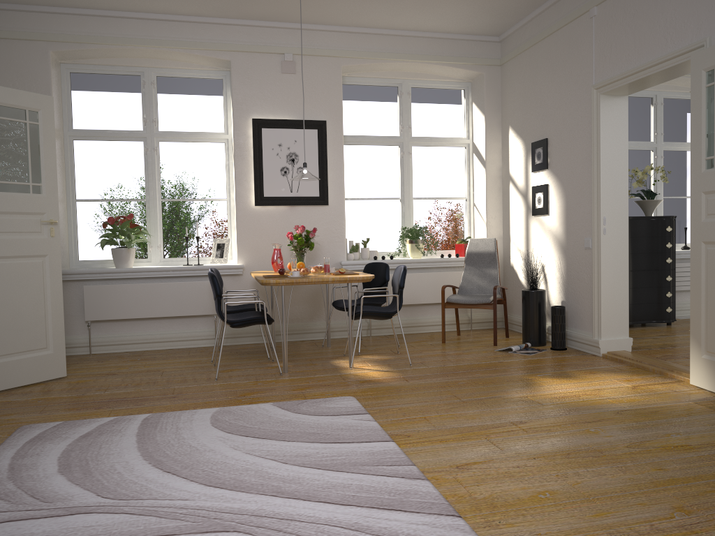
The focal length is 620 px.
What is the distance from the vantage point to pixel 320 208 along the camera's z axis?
6379mm

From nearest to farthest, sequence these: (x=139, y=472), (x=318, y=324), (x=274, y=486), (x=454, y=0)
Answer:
(x=274, y=486) < (x=139, y=472) < (x=454, y=0) < (x=318, y=324)

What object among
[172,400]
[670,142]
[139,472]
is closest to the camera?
[139,472]

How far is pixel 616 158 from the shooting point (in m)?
5.16

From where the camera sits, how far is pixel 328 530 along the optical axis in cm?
217

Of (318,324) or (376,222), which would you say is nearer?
(318,324)

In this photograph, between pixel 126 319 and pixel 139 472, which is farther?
pixel 126 319

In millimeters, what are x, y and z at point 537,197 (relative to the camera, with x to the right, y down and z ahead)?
(1536, -699, 6103)

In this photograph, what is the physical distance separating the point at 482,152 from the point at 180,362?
3874 mm

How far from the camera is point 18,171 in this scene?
4.50 metres

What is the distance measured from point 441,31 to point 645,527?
553cm

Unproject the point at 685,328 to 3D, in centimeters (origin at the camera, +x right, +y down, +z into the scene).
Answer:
(324, 64, 662)

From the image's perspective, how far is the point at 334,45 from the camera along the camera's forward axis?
6348mm

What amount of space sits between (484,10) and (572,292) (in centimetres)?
282

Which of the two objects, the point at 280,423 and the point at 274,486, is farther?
the point at 280,423

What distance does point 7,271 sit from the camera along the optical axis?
4430 mm

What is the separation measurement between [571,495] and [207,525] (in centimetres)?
139

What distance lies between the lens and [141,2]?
18.2ft

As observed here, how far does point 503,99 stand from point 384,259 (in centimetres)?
220

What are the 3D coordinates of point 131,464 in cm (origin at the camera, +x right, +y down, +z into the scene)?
(-116, 91, 287)

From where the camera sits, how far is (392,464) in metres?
2.79

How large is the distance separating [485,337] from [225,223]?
296 cm

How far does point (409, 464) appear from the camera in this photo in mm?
2791
